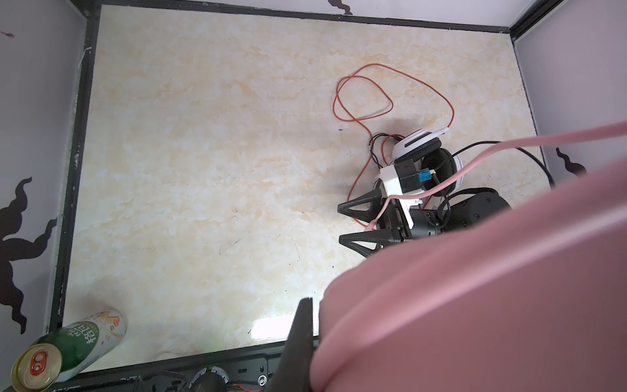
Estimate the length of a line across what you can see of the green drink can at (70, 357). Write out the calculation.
True span: about 6.2 cm
Edges: (58, 330), (78, 372)
Apparent span = sqrt((78 - 58)^2 + (372 - 330)^2) = 47 px
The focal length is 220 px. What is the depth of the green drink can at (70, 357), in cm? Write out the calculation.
Distance from the camera = focal length * true span / apparent span = 220 * 6.2 / 47 = 29.0 cm
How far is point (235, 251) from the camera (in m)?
0.443
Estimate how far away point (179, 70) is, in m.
0.496
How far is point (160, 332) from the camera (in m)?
0.399
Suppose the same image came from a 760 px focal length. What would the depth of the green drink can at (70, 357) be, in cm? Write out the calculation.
Distance from the camera = focal length * true span / apparent span = 760 * 6.2 / 47 = 100.3 cm
